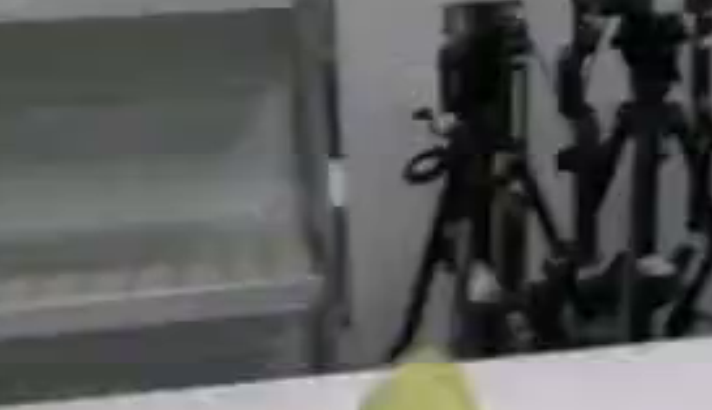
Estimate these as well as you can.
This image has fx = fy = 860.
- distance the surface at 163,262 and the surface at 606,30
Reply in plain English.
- Roughly 0.71 meters in a straight line.
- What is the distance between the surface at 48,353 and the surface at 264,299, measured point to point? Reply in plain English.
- Roughly 0.51 meters.
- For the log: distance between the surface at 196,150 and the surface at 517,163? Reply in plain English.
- Best guess: 0.53 meters.
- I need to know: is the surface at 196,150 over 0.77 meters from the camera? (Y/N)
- Y
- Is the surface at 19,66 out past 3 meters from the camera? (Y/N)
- N
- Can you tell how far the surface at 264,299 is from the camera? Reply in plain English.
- The depth is 1.03 meters.
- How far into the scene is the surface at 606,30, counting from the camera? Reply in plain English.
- Somewhere near 1.25 meters.
